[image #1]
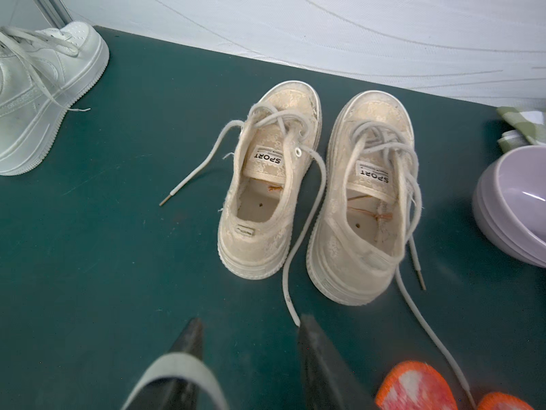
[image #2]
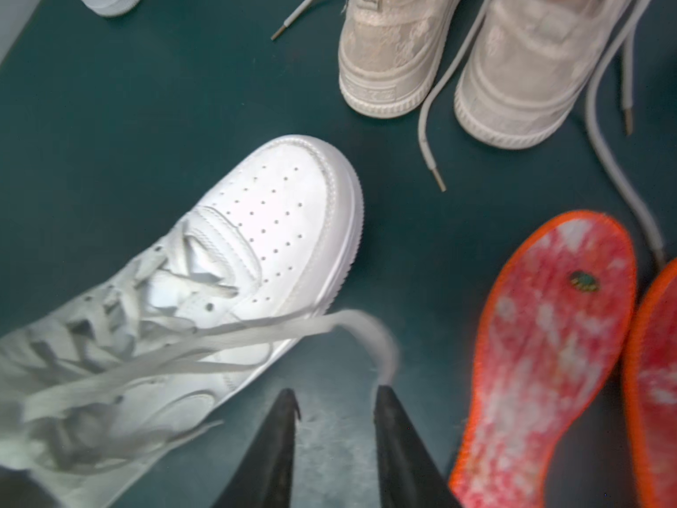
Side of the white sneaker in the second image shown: left.
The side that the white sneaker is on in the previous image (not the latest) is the left.
